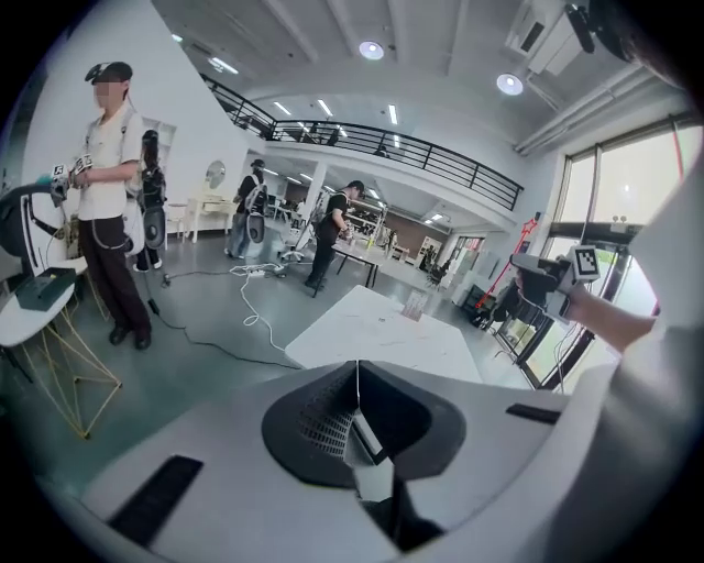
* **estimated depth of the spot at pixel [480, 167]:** 310.4 centimetres
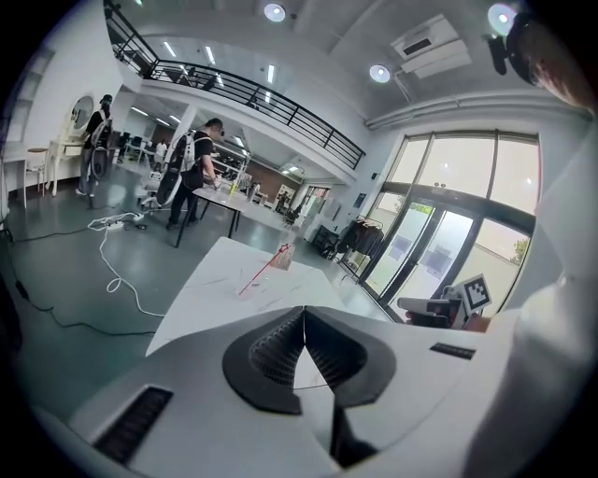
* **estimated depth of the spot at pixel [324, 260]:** 383.0 centimetres
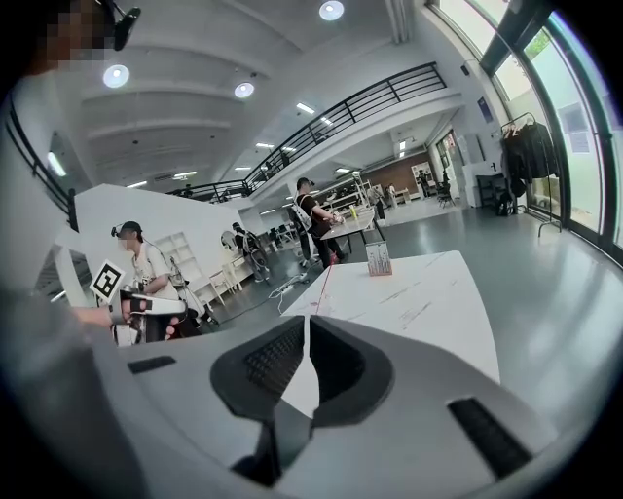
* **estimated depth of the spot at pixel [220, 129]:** 425.2 centimetres
